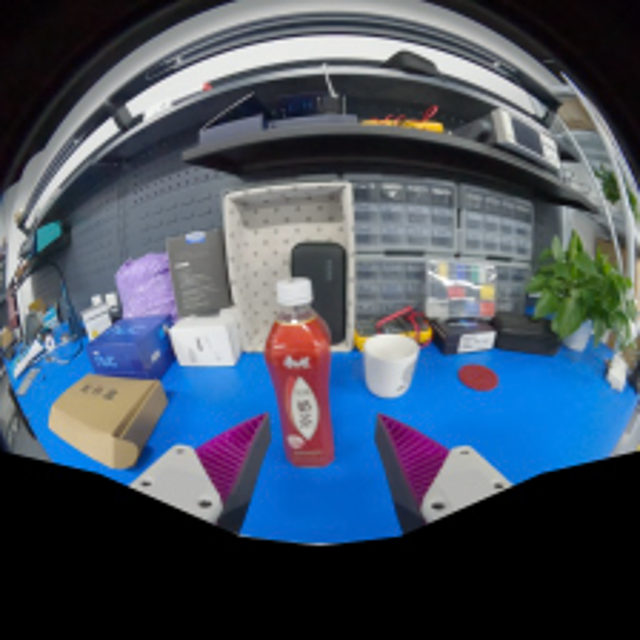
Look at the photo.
Suppose the white cup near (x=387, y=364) and the bottle near (x=298, y=344) were aligned directly in front of the lens, one behind the other. Which would hide the other, the bottle near (x=298, y=344) or the white cup? Answer: the bottle
Which of the bottle near (x=298, y=344) or the white cup would a ball rolled straight from the camera at constant speed hit first, if aimed at each in turn? Answer: the bottle
